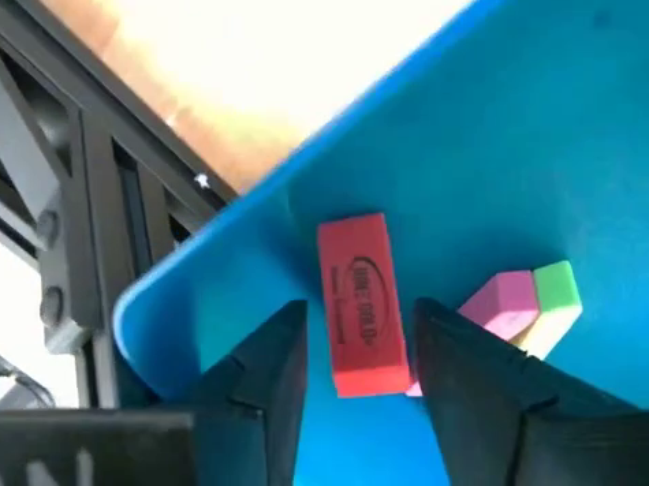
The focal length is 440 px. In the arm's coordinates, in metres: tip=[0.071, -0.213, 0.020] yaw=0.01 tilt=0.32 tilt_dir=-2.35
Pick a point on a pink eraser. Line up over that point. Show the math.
Pink eraser: at (502, 305)
Going straight down, the gripper lands at: (356, 315)
Error right in the image: about 0.038 m
Error up in the image: about -0.005 m (measured parallel to the ground, though from here the point appears above the landing spot)
Image right, in the arm's axes = (cos(yaw), sin(yaw)) = (cos(0.01), sin(0.01)) = (1.000, 0.010)
Image up, in the arm's axes = (-sin(yaw), cos(yaw)) = (-0.010, 1.000)
Move = error right * image right + error up * image up = 0.038 * (1.000, 0.010) + (-0.005) * (-0.010, 1.000) = (0.038, -0.005) m
Target = tip + move = (0.071, -0.213) + (0.038, -0.005) = (0.109, -0.218) m
Length of the move = sqrt(0.038^2 + (-0.005)^2) = 0.038 m
Already lined up (within 0.02 m)? 0.038 >= 0.02, so no
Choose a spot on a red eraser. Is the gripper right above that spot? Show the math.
Red eraser: at (364, 322)
Going straight down, the gripper lands at: (356, 315)
Error right in the image: about 0.002 m
Error up in the image: about -0.002 m
Image right, in the arm's axes = (cos(yaw), sin(yaw)) = (cos(0.01), sin(0.01)) = (1.000, 0.010)
Image up, in the arm's axes = (-sin(yaw), cos(yaw)) = (-0.010, 1.000)
Move = error right * image right + error up * image up = 0.002 * (1.000, 0.010) + (-0.002) * (-0.010, 1.000) = (0.002, -0.002) m
Target = tip + move = (0.071, -0.213) + (0.002, -0.002) = (0.073, -0.215) m
Length of the move = sqrt(0.002^2 + (-0.002)^2) = 0.003 m
Lined up (within 0.02 m)? 0.003 < 0.02, so yes
